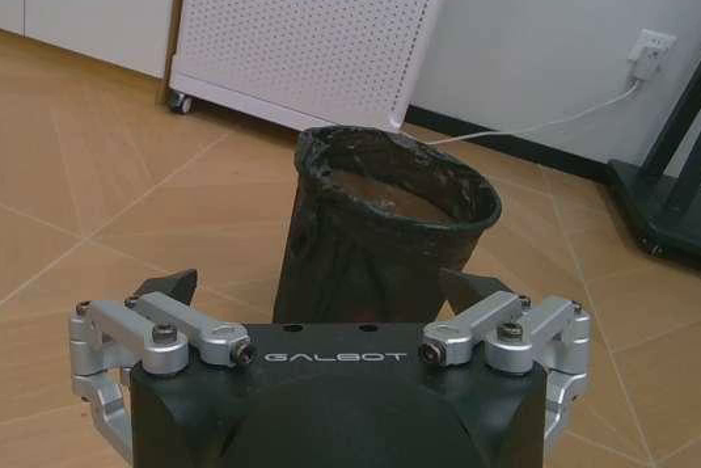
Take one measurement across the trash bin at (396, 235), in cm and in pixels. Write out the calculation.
Actual size ≈ 18.8 cm
Endpoints: (292, 221), (473, 246)
Size in pixels = √((473 − 292)² + (246 − 221)²) = 183 px
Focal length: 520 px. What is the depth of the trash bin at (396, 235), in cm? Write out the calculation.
Depth = focal length × actual size / size in pixels = 520 × 18.8 / 183 = 53.4 cm
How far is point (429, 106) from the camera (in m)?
1.591
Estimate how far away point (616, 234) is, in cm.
121.6
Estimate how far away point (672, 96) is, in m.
1.381
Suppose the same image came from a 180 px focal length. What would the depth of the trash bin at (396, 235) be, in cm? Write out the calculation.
Depth = focal length × actual size / size in pixels = 180 × 18.8 / 183 = 18.5 cm
